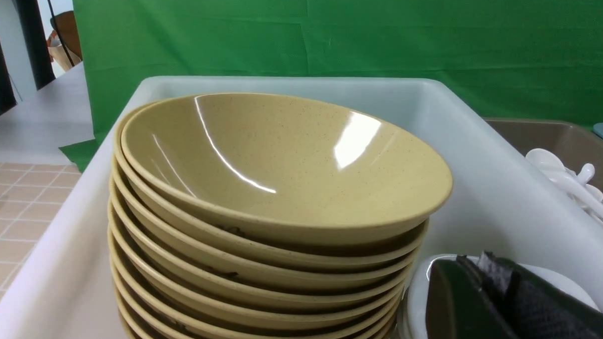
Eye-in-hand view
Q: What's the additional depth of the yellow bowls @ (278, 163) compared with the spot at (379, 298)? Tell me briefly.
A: 12.0 centimetres more distance.
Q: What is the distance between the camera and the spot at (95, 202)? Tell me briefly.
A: Somewhere near 34.8 centimetres.
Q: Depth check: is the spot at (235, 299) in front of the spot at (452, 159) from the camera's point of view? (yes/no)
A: Yes
